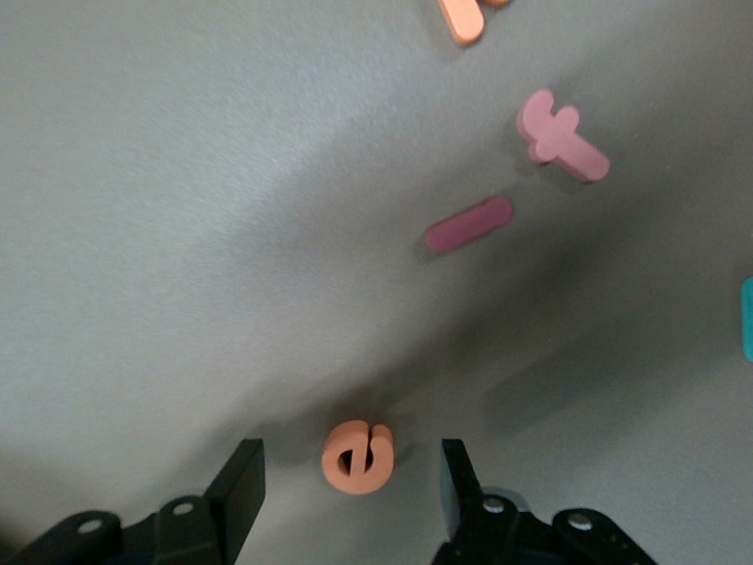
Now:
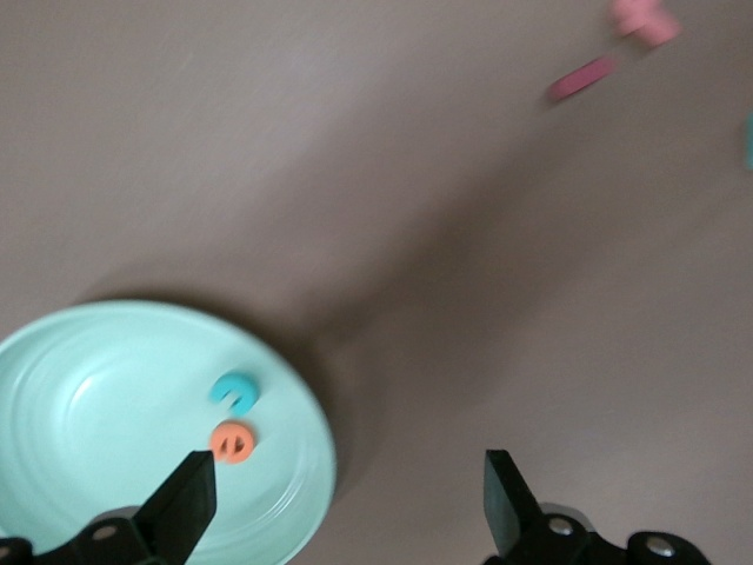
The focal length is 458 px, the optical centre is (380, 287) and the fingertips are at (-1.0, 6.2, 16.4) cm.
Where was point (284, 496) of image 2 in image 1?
out of view
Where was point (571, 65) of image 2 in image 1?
[455, 203]
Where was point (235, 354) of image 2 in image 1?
out of view
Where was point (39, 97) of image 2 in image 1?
out of view
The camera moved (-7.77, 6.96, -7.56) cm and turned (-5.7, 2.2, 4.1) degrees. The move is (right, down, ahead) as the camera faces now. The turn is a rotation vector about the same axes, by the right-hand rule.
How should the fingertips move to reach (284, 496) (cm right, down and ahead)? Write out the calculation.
Same point in image 1: out of view, so can't triangulate
Estimated depth ≈ 27.8 cm
Right of the camera = (x − centre x) × depth / focal length = (284 − 380) × 27.8 / 458 = -5.8 cm
Down from the camera = (y − centre y) × depth / focal length = (496 − 287) × 27.8 / 458 = 12.7 cm
Offset = (right, down, depth) − fingertips = (-5.8, 12.7, 27.8) − (-1.0, 6.2, 16.4) = (-4.8, 6.5, 11.4) cm
Is that point where the fingertips would close? no
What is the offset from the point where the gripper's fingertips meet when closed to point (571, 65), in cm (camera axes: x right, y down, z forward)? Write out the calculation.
Same point in image 1: (455, 203)
Lens distortion: small
Without the rotation = (455, 203) rotated by (5.7, -2.2, -4.1) degrees = (431, 151)
Shift in x = 431 − 571 = -140 px
Pixels from centre = 431 − 380 = 51 px
Depth = (focal length × move right − pixels from centre × move ahead) / shift = (458 × (-7.77) − 51 × (-7.56)) / (-140) = (-3558.66 − (-385.56)) / (-140) = -3173.1 / (-140) = 22.7 cm
Right of the camera ≈ 9.6 cm
Down from the camera ≈ -11.1 cm
Offset = (right, down, depth) − fingertips = (9.6, -11.1, 22.7) − (-1.0, 6.2, 16.4) = (10.6, -17.3, 6.3) cm
Is that point where the fingertips would close? no
